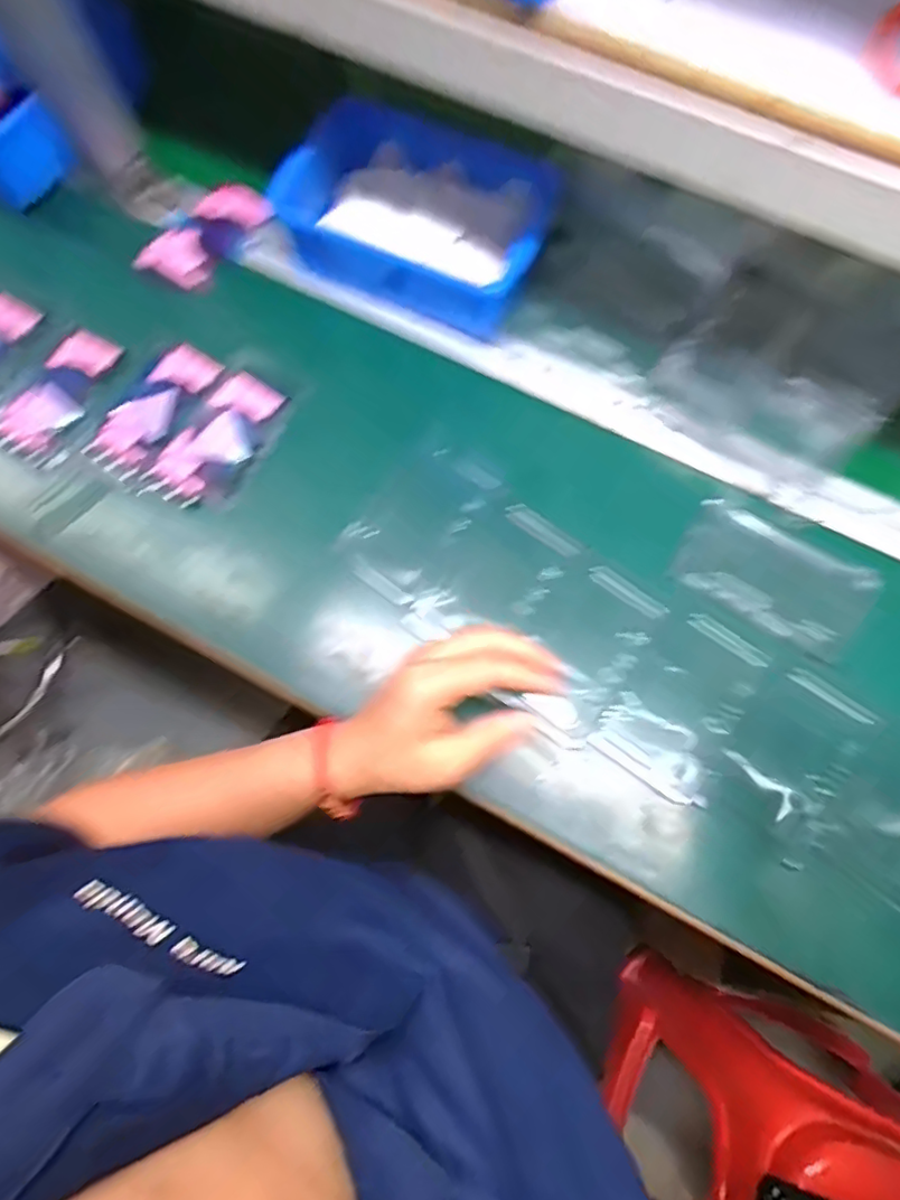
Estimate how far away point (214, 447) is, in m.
0.49
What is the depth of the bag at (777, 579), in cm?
46.4
